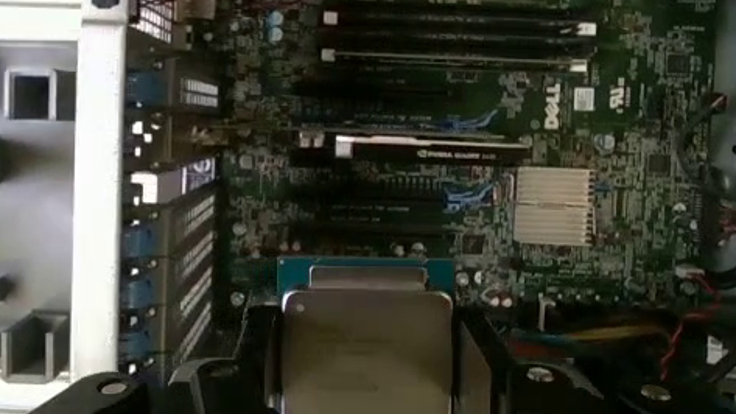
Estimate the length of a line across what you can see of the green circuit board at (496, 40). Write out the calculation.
Real span ≈ 29.6 cm
Edge pixels: (207, 40), (714, 40)
Span in pixels = 714 − 207 = 507 px
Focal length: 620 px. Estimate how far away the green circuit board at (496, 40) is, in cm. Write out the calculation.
Distance = focal length × real span ÷ span in pixels = 620 × 29.6 ÷ 507 = 36.2 cm
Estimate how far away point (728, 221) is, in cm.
35.3
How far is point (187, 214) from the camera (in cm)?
28.9
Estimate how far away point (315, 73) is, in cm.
35.8
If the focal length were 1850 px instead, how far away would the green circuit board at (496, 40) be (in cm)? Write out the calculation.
Distance = focal length × real span ÷ span in pixels = 1850 × 29.6 ÷ 507 = 108.0 cm
